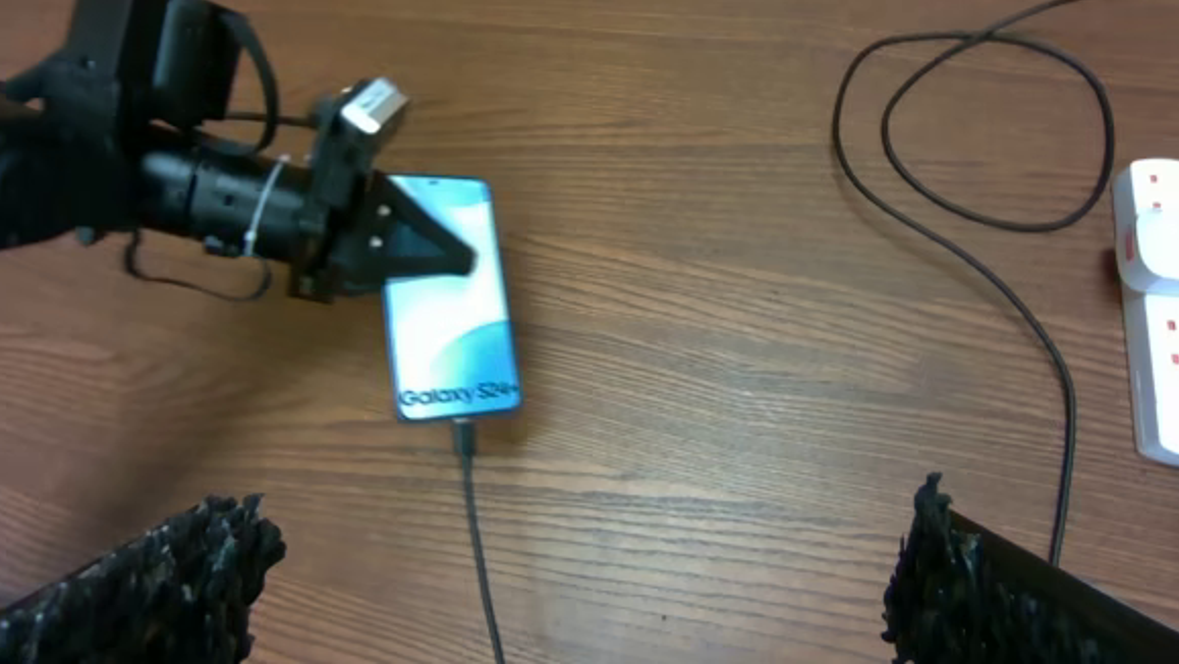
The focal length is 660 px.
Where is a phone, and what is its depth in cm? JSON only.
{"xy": [455, 369], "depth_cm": 39.4}
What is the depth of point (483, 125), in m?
0.579
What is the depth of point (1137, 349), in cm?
41.8
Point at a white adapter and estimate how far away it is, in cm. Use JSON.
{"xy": [1173, 196], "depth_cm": 43.8}
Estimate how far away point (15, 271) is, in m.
0.592
